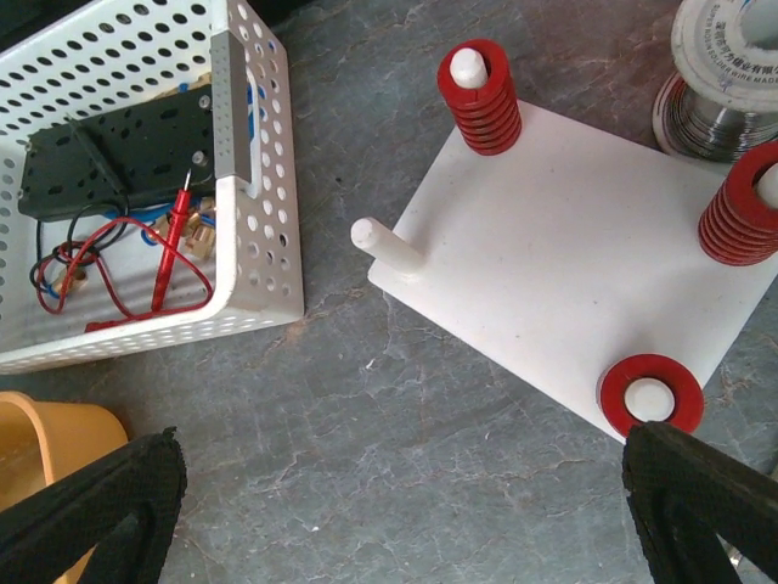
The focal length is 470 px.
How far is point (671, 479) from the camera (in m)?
0.08
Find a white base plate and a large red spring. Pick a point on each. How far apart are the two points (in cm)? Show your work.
White base plate: at (568, 267), depth ≈ 21.7 cm
Large red spring: at (484, 112), depth ≈ 20.1 cm
Difference across the image ≈ 7.7 cm
Depth difference = 21.7 − 20.1 = 1.6 cm
Distance = √(difference across the image² + depth difference²) = √(7.7² + 1.6²) = 7.9 cm
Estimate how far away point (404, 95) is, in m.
0.28
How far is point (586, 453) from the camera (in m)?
0.21
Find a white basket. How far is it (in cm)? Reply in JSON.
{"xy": [114, 54], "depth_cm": 30.8}
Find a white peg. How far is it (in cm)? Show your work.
Position in the image: (373, 237)
Edge pixels: (377, 259), (394, 235)
Size in pixels = √((394 − 377)² + (259 − 235)²) = 29 px
Physical size ≈ 1.3 cm
Distance = focal length × physical size / size in pixels = 470 × 1.3 / 29 = 21.1 cm
